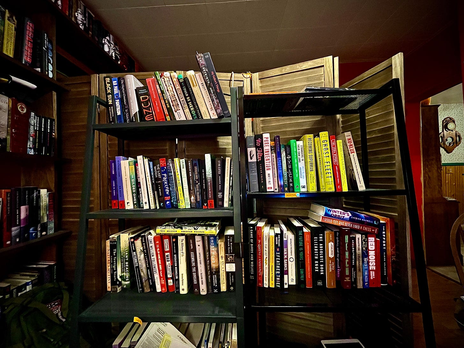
Prompt: How long is the red book spine at x=259, y=255 physically? Write numbers in words.
Response: twenty-three centimetres

Prompt: how long is the thing, the row of colorful books at x=323, y=250
Write numbers in words.
Response: fifty-five centimetres

Prompt: Determine the physical width of the yellow book spine at x=327, y=161. Write numbers in words.
Response: three centimetres

Prompt: Is the book spine at x=216, y=84's width under 1 centimetre?
Response: no

Prompt: Need the yellow book spine at x=327, y=161's length. Write numbers in words.
Response: twenty-three centimetres

